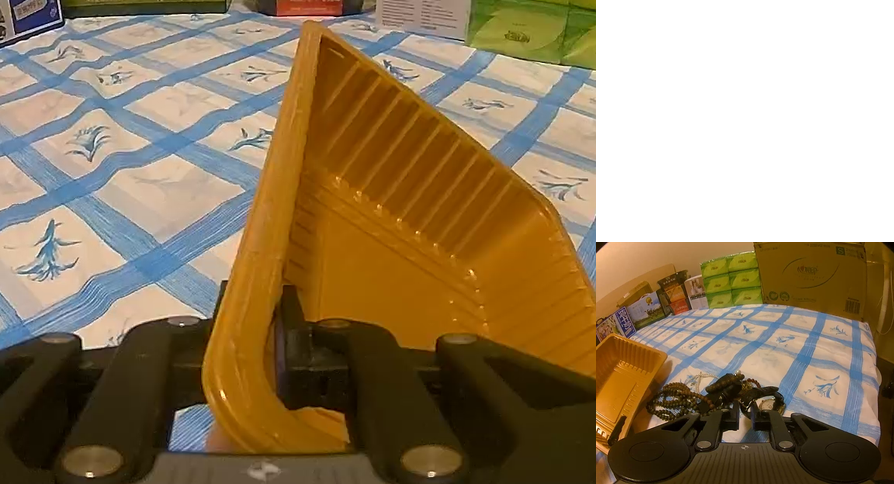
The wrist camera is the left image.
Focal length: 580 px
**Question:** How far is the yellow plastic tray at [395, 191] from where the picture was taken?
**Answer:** 35.0 cm

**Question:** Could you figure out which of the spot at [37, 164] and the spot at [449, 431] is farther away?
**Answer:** the spot at [37, 164]

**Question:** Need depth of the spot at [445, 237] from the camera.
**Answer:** 36.5 cm

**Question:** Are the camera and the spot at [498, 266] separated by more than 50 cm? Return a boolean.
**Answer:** false

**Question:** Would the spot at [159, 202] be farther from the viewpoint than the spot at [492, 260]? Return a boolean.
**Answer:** true

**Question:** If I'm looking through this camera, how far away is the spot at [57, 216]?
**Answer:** 40.5 cm

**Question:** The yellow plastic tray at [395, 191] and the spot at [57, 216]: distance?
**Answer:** 24.6 cm

